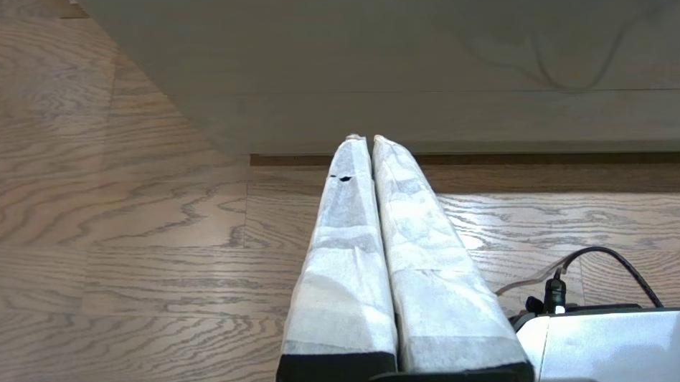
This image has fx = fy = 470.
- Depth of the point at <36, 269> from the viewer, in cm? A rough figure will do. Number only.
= 91
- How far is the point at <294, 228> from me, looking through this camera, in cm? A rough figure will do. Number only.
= 90
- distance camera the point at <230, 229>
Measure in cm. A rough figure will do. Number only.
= 90
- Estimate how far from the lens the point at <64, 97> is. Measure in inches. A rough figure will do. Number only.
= 39
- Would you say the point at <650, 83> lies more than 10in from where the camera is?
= yes
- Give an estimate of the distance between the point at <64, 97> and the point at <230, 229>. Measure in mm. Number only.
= 474
